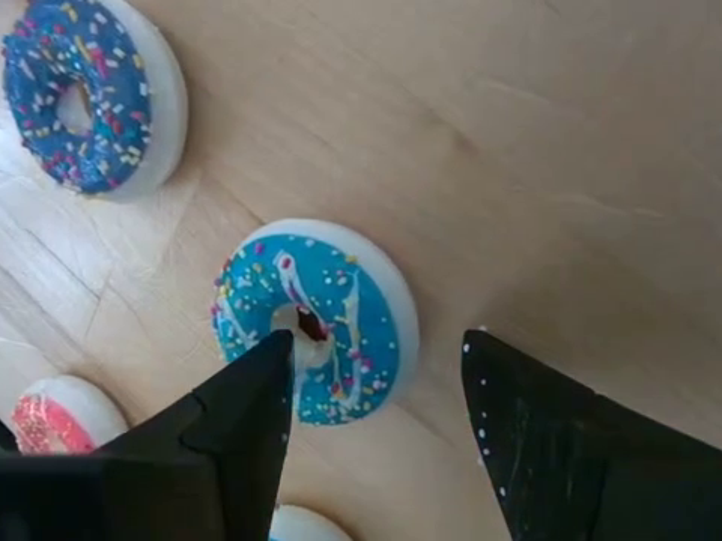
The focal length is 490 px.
Q1. Which half of the photo, right or left, would you crop off to keep the small blue donut @ [69, 47]?
A1. right

Q2. Scanning the image left to right, which of the small blue donut @ [69, 47] or the small blue-iced donut @ [310, 283] would the arm reach last?
A2. the small blue-iced donut

